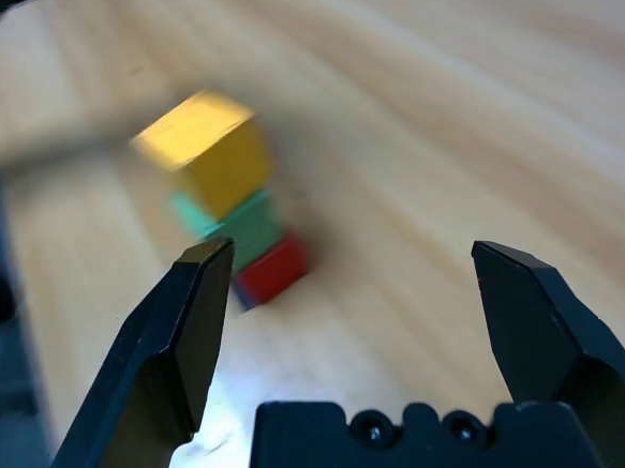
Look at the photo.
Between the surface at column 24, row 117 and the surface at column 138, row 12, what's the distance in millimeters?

Approx. 223 mm.

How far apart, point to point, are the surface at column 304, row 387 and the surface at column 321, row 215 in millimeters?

Approx. 122 mm.

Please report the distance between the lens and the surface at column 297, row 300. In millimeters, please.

Approx. 267 mm.

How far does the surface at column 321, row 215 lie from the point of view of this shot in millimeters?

Approx. 306 mm.

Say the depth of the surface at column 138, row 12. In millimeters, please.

Approx. 571 mm.

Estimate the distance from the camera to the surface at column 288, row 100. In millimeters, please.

Approx. 398 mm.

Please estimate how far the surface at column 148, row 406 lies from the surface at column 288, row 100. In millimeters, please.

Approx. 357 mm.

